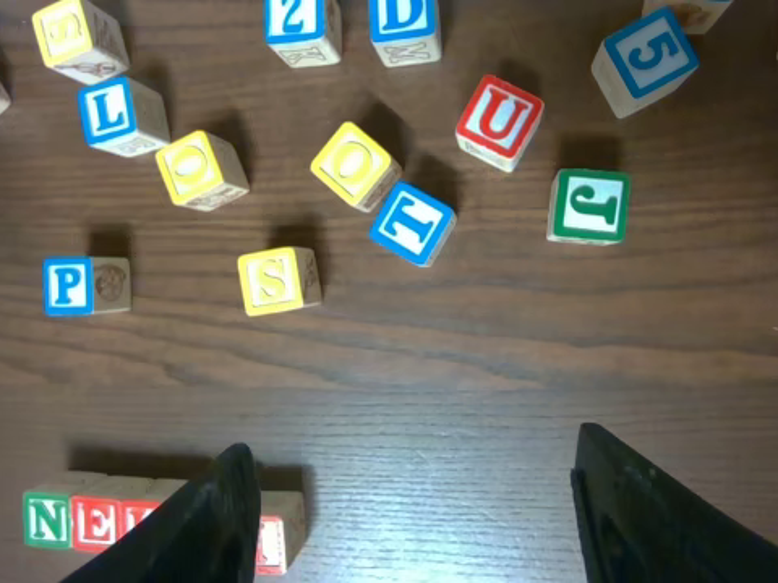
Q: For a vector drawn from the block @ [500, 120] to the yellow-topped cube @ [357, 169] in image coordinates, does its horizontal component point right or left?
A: Left
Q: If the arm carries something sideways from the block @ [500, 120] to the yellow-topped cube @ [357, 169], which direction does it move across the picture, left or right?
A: Left
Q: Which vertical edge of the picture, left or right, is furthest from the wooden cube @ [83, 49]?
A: Right
